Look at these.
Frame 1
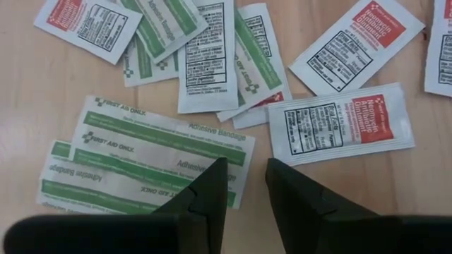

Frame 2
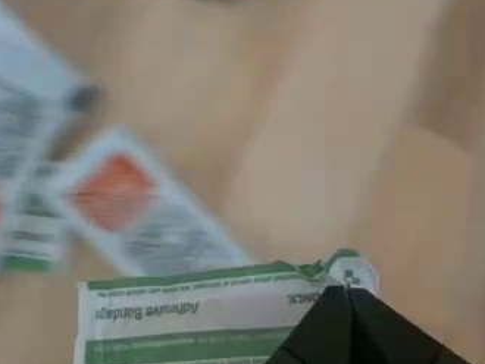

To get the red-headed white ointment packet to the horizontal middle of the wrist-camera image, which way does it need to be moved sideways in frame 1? Left.
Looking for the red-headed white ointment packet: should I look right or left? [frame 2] Left.
